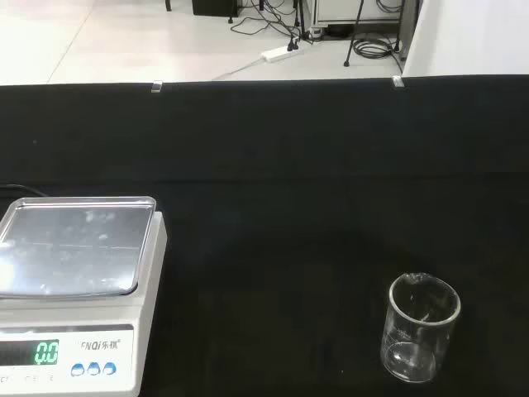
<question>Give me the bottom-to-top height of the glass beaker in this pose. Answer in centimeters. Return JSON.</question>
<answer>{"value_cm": 9.7}</answer>
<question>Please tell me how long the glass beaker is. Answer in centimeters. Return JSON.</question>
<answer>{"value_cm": 11.5}</answer>
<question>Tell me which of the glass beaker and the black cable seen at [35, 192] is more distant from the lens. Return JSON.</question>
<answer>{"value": "black cable"}</answer>
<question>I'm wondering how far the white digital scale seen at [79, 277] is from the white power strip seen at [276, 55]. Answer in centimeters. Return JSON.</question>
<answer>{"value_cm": 239.4}</answer>
